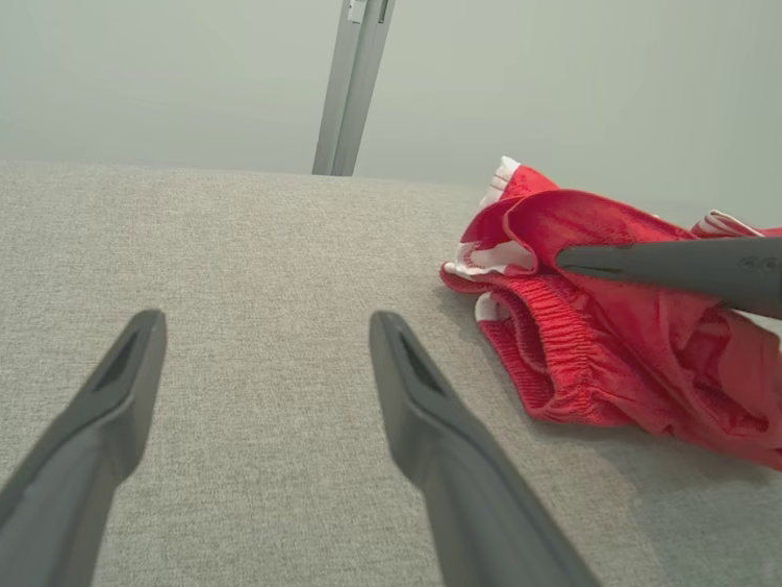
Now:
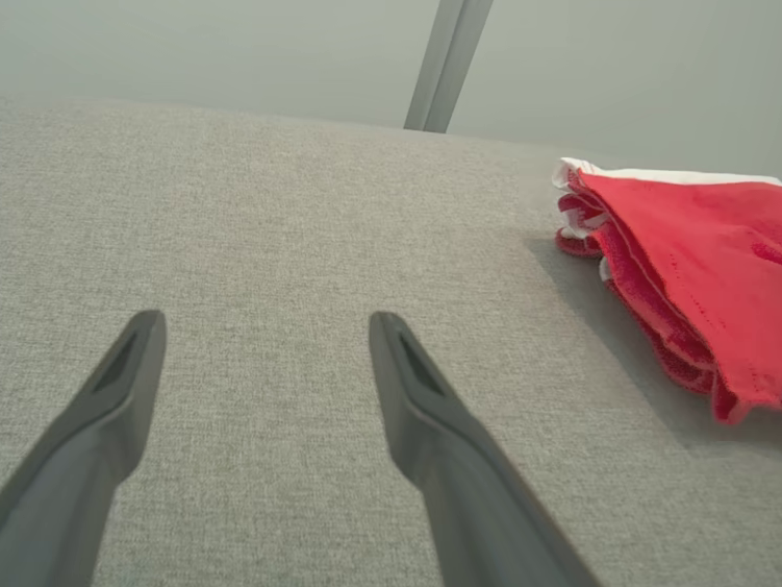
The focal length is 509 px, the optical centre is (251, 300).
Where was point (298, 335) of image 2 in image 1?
[169, 411]
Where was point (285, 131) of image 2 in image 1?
[175, 188]
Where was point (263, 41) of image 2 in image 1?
[166, 91]
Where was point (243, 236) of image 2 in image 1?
[119, 306]
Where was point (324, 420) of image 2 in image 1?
[190, 504]
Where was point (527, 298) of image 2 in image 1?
hidden
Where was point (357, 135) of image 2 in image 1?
[247, 187]
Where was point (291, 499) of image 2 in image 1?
out of view
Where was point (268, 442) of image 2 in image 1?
[128, 536]
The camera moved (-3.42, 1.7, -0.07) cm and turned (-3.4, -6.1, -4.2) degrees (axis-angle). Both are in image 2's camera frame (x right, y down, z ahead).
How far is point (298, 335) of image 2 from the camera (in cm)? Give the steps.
In image 1: (169, 411)
Lens distortion: small
Corrected for the turn = (169, 411) rotated by (3.4, 6.1, 4.2) degrees = (218, 374)
Parallax in x = 218 - 298 = -80 px
Pixels from centre = 218 - 251 = -33 px
Depth = (focal length * move right - pixels from centre * move ahead) / parallax = (509 * (-3.42) - (-33) * (-0.07)) / (-80) = (-1740.78 - 2.31) / (-80) = -1743.09 / (-80) = 21.8 cm
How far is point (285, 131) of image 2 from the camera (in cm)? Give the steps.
In image 1: (175, 188)
Lens distortion: small
Corrected for the turn = (175, 188) rotated by (3.4, 6.1, 4.2) degrees = (239, 154)
Parallax in x = 239 - 285 = -46 px
Pixels from centre = 239 - 251 = -12 px
Depth = (focal length * move right - pixels from centre * move ahead) / parallax = (509 * (-3.42) - (-12) * (-0.07)) / (-46) = (-1740.78 - 0.84) / (-46) = -1741.62 / (-46) = 37.9 cm
